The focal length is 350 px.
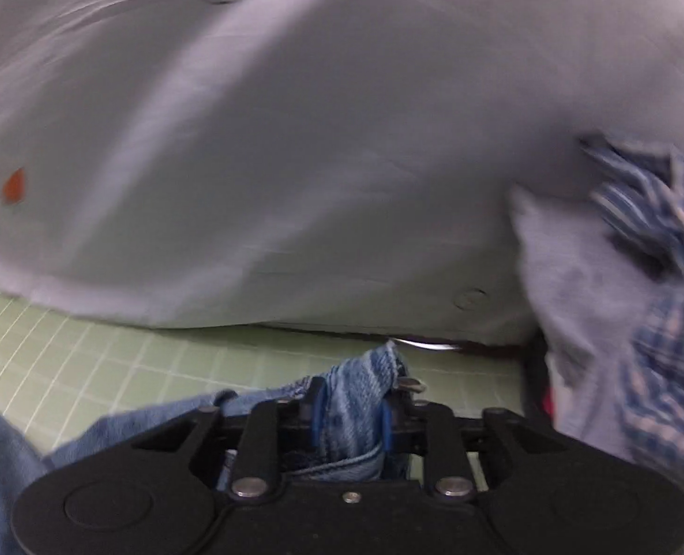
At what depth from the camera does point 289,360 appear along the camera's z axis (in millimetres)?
300

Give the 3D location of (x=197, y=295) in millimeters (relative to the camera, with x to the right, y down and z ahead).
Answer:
(-135, 15, 305)

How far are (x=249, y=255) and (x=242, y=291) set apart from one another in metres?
0.039

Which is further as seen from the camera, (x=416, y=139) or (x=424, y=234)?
(x=424, y=234)

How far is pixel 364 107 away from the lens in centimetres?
19.1

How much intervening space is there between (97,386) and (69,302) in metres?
0.135

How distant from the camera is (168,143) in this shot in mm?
220

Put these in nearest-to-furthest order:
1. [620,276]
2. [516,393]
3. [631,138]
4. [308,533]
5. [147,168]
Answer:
1. [308,533]
2. [620,276]
3. [631,138]
4. [147,168]
5. [516,393]

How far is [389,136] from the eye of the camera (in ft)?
0.664

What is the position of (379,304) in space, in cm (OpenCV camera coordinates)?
(3.4, 2.4, 30.8)

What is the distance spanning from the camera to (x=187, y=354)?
284 mm

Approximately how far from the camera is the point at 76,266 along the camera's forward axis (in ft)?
0.967

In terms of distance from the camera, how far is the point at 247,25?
0.164m

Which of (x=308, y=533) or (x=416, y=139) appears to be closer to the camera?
(x=308, y=533)

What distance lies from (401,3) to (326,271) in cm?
20.4

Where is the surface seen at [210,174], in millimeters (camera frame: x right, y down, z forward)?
(-96, -76, 234)

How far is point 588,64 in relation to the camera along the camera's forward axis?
142 mm

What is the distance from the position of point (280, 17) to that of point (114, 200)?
0.651 feet

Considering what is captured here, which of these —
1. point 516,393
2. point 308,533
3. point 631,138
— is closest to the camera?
point 308,533

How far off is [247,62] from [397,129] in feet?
0.338

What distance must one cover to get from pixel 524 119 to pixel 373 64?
9.7 cm

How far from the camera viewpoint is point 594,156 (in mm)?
173
